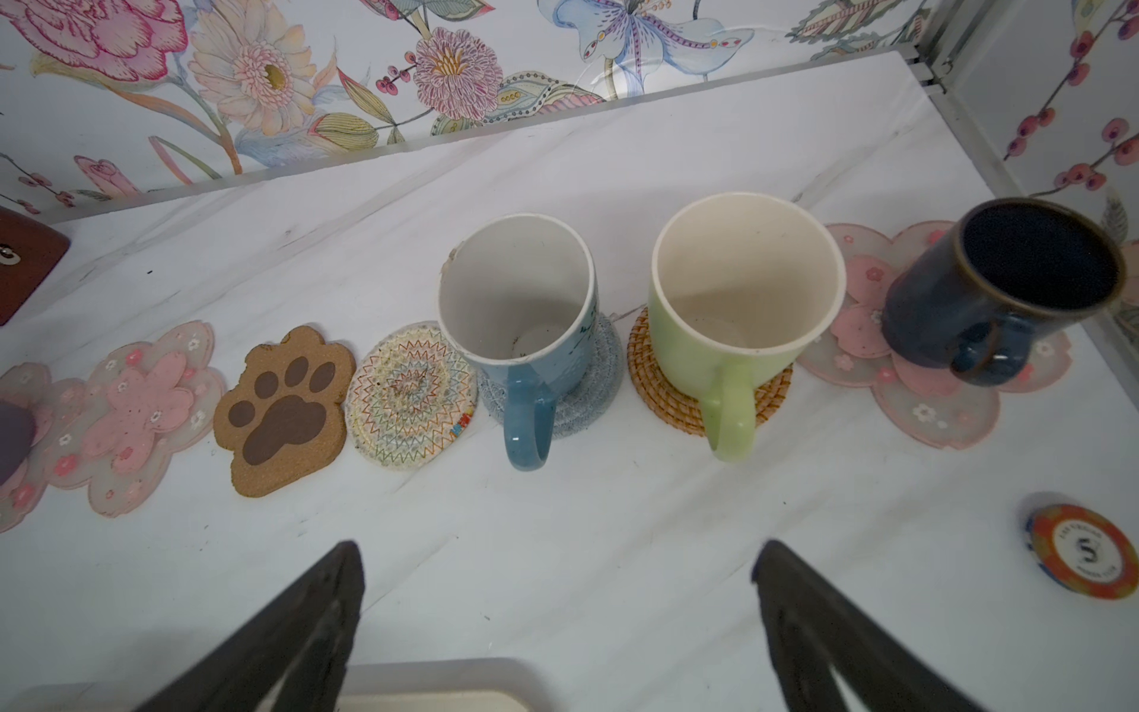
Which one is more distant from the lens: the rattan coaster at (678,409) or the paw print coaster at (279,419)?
paw print coaster
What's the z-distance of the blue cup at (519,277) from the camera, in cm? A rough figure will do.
25
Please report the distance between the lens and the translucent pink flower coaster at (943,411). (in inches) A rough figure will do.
9
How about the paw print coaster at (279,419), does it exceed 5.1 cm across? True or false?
true
